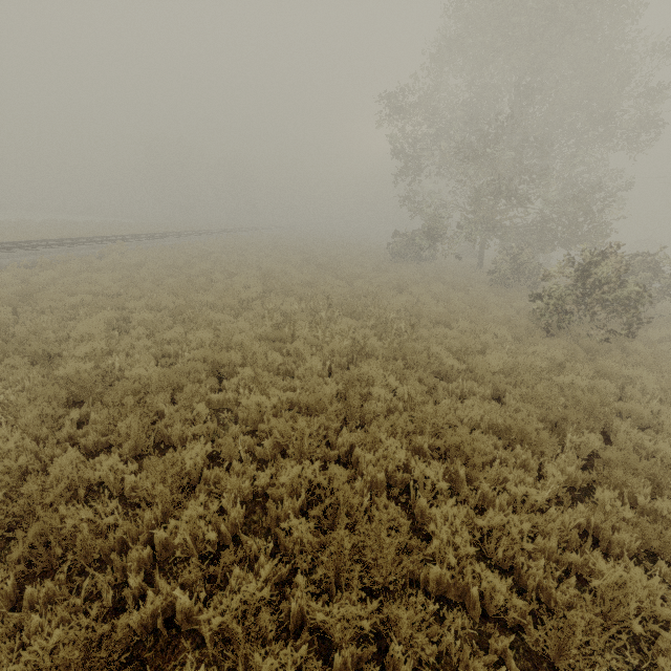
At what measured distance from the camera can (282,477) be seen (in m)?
4.16

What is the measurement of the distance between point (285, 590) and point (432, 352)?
260 inches

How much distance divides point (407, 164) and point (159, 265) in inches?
666

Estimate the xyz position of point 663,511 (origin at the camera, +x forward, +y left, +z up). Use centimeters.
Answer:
(448, -437, -234)

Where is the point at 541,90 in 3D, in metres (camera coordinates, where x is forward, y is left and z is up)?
(17.36, -10.66, 12.67)

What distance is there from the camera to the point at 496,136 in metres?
17.0

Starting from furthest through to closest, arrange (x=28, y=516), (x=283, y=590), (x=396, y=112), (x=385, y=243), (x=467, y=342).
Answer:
(x=385, y=243), (x=396, y=112), (x=467, y=342), (x=28, y=516), (x=283, y=590)

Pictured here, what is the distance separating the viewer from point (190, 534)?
360 cm

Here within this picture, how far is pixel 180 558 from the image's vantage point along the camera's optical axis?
3645 mm

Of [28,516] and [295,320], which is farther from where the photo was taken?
[295,320]

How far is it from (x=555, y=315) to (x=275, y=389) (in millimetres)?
10079

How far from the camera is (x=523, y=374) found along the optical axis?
764cm

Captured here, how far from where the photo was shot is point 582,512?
14.7ft

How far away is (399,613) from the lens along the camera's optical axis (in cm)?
284

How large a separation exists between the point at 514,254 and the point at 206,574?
20.5 meters

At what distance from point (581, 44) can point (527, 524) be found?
26.9 meters

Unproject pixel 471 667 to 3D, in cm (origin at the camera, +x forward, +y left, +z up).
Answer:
(283, -115, -280)

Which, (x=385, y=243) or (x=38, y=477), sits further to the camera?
(x=385, y=243)

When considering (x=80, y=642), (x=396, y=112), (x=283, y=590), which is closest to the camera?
(x=80, y=642)

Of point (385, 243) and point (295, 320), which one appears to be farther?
point (385, 243)

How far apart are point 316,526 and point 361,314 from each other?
8.48 metres

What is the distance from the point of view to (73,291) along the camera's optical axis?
1154 cm

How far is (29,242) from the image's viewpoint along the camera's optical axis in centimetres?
1836
